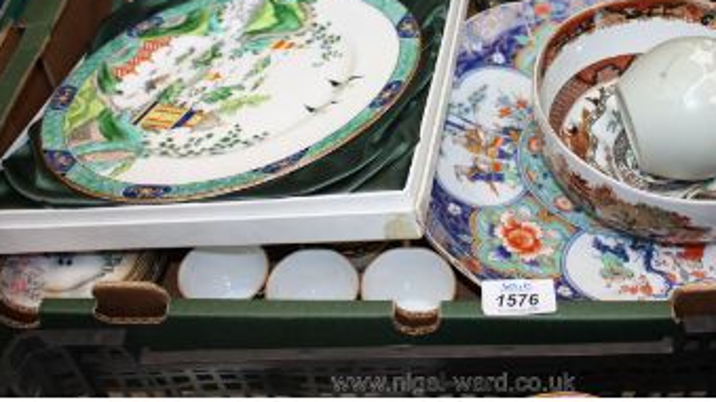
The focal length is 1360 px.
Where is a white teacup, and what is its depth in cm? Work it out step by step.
Pixel: (313, 278)
Endpoints: (269, 280), (358, 276)
Span in pixels = sqrt((358 - 269)^2 + (280 - 276)^2) = 89 px
Real span ≈ 6.2 cm
Depth = focal length * real span / span in pixels = 1360 * 6.2 / 89 = 94.7 cm
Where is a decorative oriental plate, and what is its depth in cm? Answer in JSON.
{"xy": [545, 223], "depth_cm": 94.9}
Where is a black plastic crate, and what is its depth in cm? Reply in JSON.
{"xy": [423, 367], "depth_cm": 84.6}
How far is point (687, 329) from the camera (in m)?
0.835
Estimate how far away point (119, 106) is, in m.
0.972
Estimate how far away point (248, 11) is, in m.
1.045
